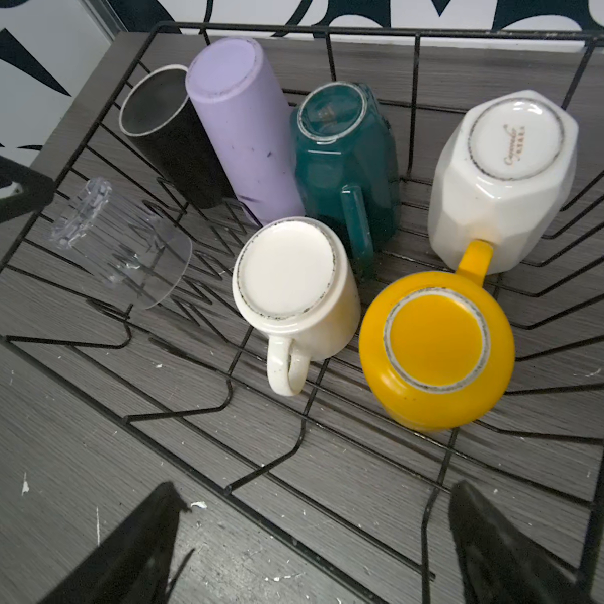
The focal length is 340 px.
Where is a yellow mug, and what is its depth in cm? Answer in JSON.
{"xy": [436, 338], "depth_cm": 17.2}
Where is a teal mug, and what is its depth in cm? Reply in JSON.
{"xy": [349, 181], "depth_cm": 23.0}
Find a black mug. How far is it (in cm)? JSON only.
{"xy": [161, 127], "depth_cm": 28.5}
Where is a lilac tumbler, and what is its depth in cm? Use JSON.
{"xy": [234, 91], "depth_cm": 22.9}
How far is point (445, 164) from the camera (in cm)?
20.4
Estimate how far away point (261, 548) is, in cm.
27.5
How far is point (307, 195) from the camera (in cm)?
25.3
